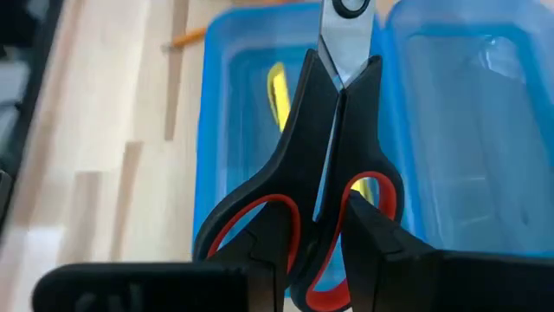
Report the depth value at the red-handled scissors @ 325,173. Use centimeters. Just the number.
9.1
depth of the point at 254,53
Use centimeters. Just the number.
26.5
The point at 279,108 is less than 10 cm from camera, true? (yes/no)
No.
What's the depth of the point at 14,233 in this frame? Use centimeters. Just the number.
23.0
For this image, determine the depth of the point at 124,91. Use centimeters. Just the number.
26.5
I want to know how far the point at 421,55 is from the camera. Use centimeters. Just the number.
24.5
